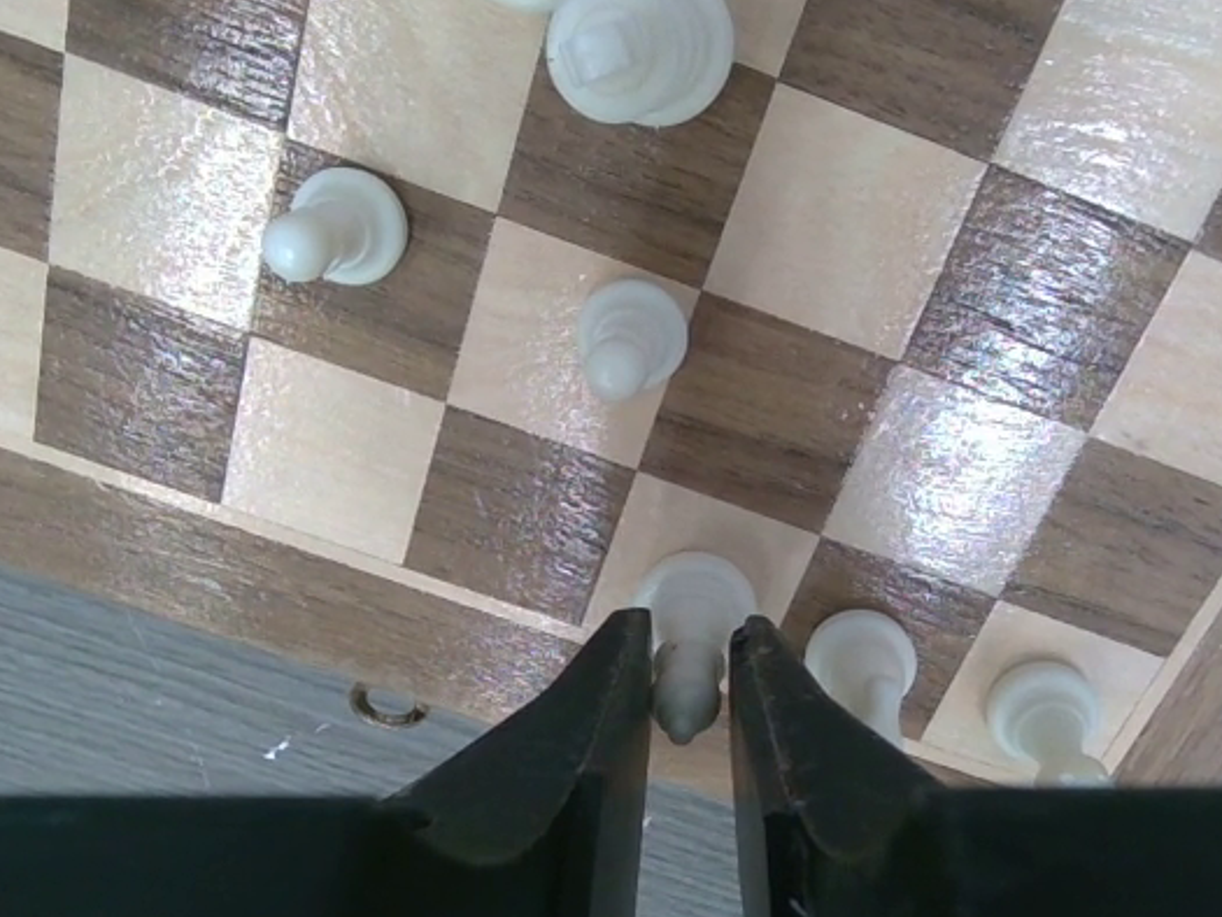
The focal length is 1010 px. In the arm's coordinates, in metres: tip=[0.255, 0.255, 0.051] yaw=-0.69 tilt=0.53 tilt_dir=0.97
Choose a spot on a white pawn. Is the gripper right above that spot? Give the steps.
White pawn: pixel (336, 243)
Spot straight below the gripper: (684, 635)
Error right in the picture ≈ -0.044 m
Error up in the picture ≈ 0.056 m
Picture right, in the arm's axes = (cos(yaw), sin(yaw)) = (cos(-0.69), sin(-0.69)) = (0.771, -0.637)
Picture up, in the arm's axes = (-sin(yaw), cos(yaw)) = (0.637, 0.771)
Move = error right × picture right + error up × picture up = -0.044 × (0.771, -0.637) + 0.056 × (0.637, 0.771) = (0.002, 0.071) m
Goal = tip + move = (0.255, 0.255) + (0.002, 0.071) = (0.257, 0.326) m
Distance to move = √(0.002² + 0.071²) = 0.071 m
Lined up (within 0.02 m)? 0.071 ≥ 0.02, so no
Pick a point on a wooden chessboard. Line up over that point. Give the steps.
Wooden chessboard: pixel (1132, 278)
Spot straight below the gripper: (684, 635)
Error right in the picture ≈ 0.062 m
Error up in the picture ≈ 0.051 m
Picture right, in the arm's axes = (cos(yaw), sin(yaw)) = (cos(-0.69), sin(-0.69)) = (0.771, -0.637)
Picture up, in the arm's axes = (-sin(yaw), cos(yaw)) = (0.637, 0.771)
Move = error right × picture right + error up × picture up = 0.062 × (0.771, -0.637) + 0.051 × (0.637, 0.771) = (0.080, 0.000) m
Goal = tip + move = (0.255, 0.255) + (0.080, 0.000) = (0.335, 0.255) m
Distance to move = √(0.080² + 0.000²) = 0.080 m
Already lined up (within 0.02 m)? 0.080 ≥ 0.02, so no
